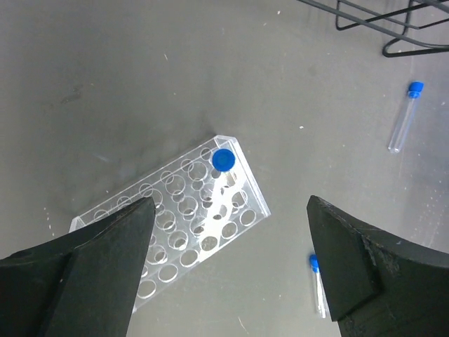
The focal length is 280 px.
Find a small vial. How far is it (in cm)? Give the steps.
Pixel: (407, 111)
Edge pixels: (393, 152), (418, 81)
Apparent size = √((418 - 393)² + (152 - 81)²) = 75 px
Actual size ≈ 8.7 cm
Depth = focal length · actual size / apparent size = 280 · 8.7 / 75 = 32.5 cm
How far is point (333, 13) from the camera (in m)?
0.266
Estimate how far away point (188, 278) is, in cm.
25.0
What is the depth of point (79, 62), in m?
0.186
